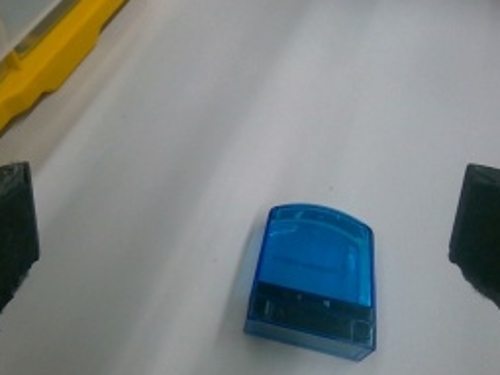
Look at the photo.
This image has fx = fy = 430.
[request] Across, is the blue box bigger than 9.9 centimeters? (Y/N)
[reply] N
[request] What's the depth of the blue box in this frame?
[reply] 17.2 centimeters
